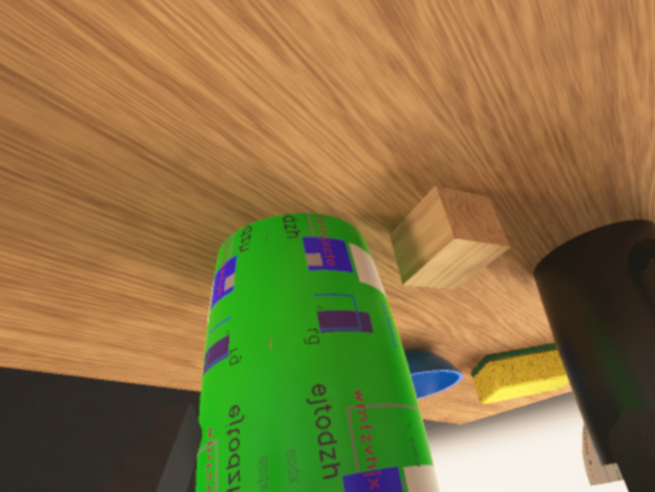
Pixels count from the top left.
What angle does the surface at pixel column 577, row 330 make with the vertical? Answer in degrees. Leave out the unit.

5

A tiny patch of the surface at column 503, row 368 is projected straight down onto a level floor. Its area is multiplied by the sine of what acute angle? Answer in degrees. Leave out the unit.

1

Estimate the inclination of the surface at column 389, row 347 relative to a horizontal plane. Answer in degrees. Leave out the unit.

86

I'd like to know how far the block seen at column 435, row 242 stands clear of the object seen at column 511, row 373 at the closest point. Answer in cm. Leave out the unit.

24.9

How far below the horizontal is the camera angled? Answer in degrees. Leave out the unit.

31

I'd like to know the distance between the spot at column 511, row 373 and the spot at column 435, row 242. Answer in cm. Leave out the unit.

29.8

